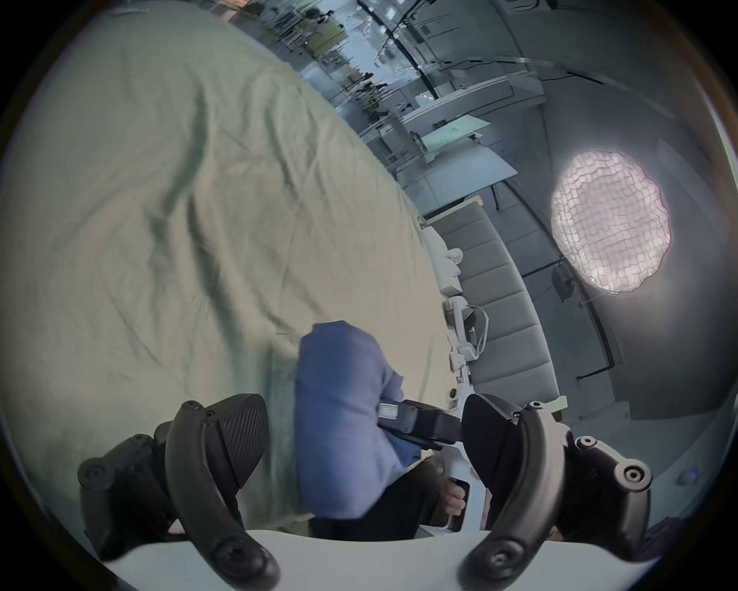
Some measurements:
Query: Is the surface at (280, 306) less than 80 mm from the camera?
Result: no
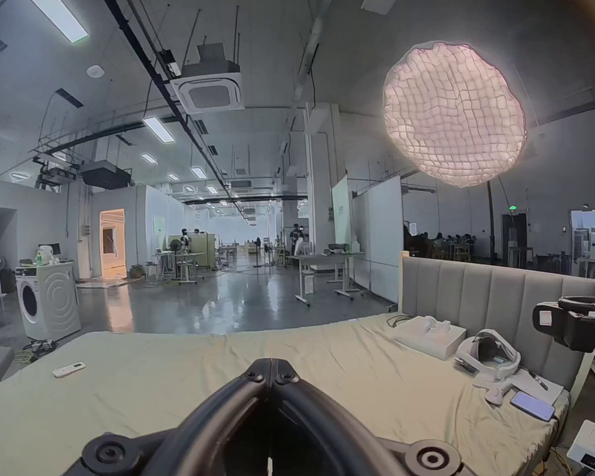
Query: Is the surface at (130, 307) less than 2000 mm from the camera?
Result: no
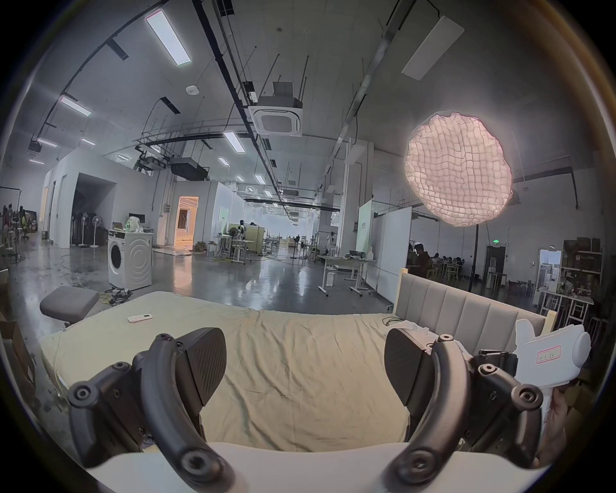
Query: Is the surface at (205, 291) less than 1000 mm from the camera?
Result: no
